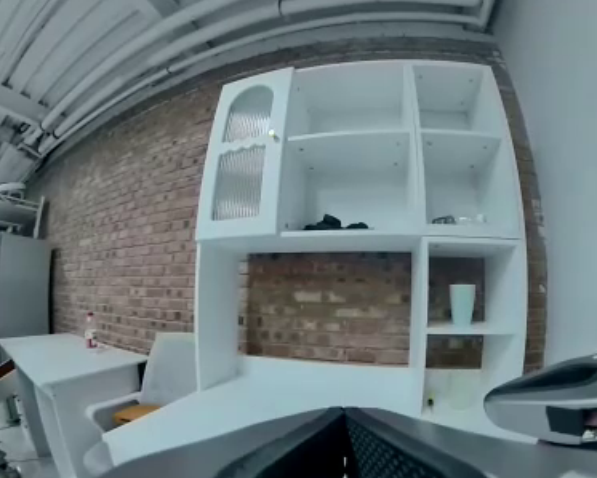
Query: Tell me which of the surface at (511, 395) and the surface at (479, 290) sits nearer to the lens.
Result: The surface at (511, 395).
Query: Measure the straight-line distance from the surface at (511, 395) to the surface at (290, 445).
Result: 15.5 centimetres.
Query: Tell me the distance from the viewpoint to the surface at (232, 91).
Result: 93.8 centimetres.
